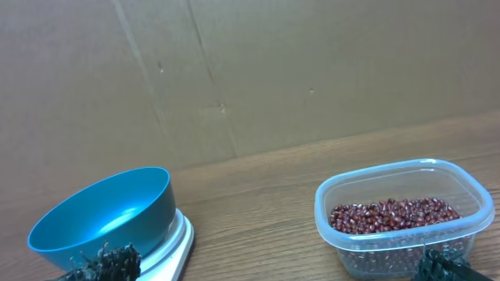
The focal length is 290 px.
<question>Relative to my gripper, is the scale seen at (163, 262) on the left or the right? Tell me briefly.</question>
<answer>Left, as far as I can tell.</answer>
<question>How far is the scale from me, looking through this camera (cm)? Tell me briefly.</question>
<answer>Approximately 35.2 centimeters.</answer>
